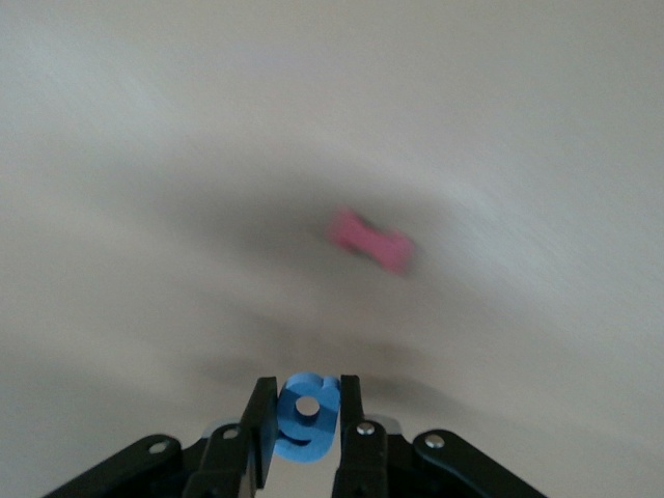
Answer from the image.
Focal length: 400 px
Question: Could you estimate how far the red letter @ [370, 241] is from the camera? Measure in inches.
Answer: 6.8 in

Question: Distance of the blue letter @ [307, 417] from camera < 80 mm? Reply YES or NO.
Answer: NO

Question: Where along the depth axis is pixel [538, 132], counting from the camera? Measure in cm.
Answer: 16.3 cm

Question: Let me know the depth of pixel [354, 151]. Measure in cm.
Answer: 17.2 cm

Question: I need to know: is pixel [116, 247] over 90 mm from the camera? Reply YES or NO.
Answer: YES

